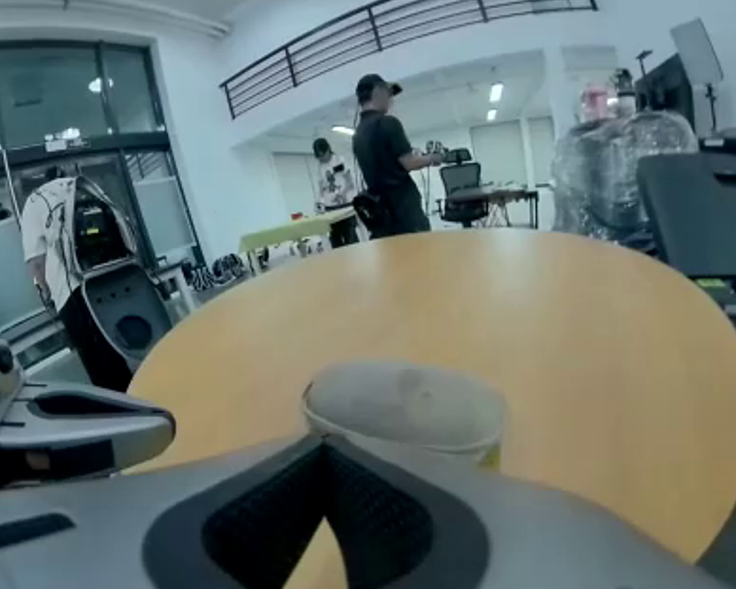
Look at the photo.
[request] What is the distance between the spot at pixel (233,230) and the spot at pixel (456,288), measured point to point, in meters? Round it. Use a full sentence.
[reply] The direct distance between the spot at pixel (233,230) and the spot at pixel (456,288) works out to 5.6 meters.
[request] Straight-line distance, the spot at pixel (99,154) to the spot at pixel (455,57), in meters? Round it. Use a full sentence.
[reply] The distance from the spot at pixel (99,154) to the spot at pixel (455,57) is 5.3 meters.
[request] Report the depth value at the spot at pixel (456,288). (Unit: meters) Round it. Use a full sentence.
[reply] Measured from the camera, the spot at pixel (456,288) is 0.5 meters away.
